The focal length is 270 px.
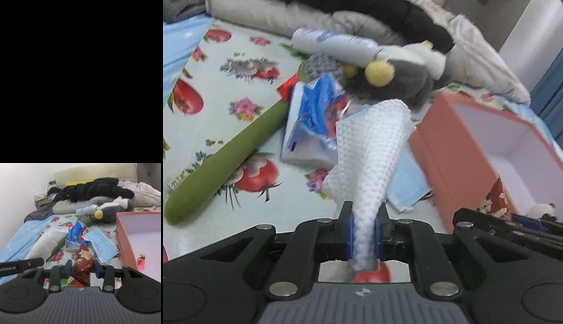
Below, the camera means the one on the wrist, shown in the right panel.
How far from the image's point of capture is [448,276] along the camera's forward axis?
0.07 metres

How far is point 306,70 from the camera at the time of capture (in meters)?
0.49

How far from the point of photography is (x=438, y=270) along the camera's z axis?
0.223 feet

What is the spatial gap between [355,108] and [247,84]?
0.712 ft

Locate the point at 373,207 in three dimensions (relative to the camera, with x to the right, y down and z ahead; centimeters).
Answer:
(0.5, 2.2, 13.4)

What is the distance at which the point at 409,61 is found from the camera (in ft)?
1.76

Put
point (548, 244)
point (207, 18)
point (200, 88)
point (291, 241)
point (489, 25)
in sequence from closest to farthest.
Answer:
point (291, 241) < point (548, 244) < point (200, 88) < point (207, 18) < point (489, 25)

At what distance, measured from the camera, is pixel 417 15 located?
68.6 centimetres

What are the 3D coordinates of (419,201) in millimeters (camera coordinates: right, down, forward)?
(90, 63, 423)

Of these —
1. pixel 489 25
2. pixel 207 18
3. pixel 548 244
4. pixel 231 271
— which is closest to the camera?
pixel 231 271

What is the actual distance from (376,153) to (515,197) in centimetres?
50.2

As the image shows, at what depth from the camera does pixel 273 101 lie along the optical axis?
45.5cm

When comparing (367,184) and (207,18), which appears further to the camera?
(207,18)

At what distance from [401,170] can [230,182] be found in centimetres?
26.4

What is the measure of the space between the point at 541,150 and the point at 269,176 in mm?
574

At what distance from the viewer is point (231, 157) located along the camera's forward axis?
0.31m

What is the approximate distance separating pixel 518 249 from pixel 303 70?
19.53 inches

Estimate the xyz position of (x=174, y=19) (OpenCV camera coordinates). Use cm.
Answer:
(-47.9, -34.9, 49.5)

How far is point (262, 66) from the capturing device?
0.52 m

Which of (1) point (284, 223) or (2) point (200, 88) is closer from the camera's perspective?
(1) point (284, 223)

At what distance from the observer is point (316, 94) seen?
1.287 ft

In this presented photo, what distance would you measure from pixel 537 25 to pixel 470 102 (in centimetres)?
199.5

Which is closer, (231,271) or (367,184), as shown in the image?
(231,271)
